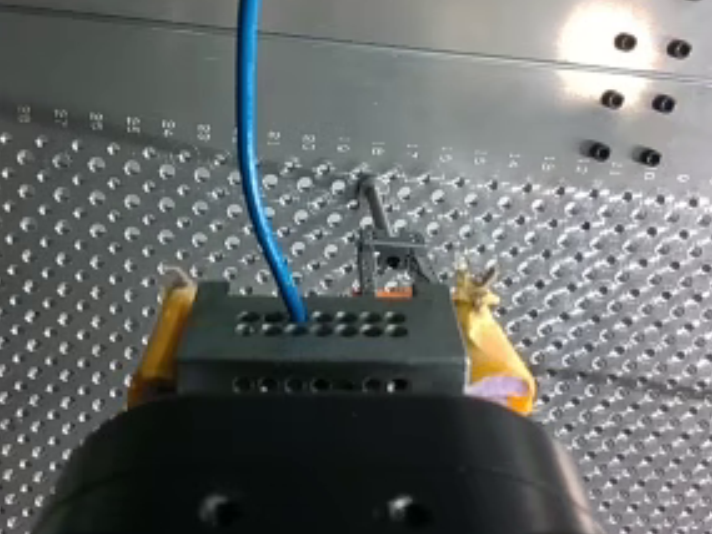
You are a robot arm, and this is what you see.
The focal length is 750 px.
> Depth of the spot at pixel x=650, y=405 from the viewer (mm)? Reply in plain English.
In this image, the depth of the spot at pixel x=650, y=405 is roughly 525 millimetres.
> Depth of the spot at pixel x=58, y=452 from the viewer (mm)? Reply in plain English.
In this image, the depth of the spot at pixel x=58, y=452 is roughly 488 millimetres.
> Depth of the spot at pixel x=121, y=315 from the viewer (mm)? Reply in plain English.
In this image, the depth of the spot at pixel x=121, y=315 is roughly 490 millimetres.
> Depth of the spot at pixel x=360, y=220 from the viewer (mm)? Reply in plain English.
In this image, the depth of the spot at pixel x=360, y=220 is roughly 474 millimetres.
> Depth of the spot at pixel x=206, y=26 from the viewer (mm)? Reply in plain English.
In this image, the depth of the spot at pixel x=206, y=26 is roughly 429 millimetres.
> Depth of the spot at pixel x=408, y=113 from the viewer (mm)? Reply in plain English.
In this image, the depth of the spot at pixel x=408, y=113 is roughly 451 millimetres.
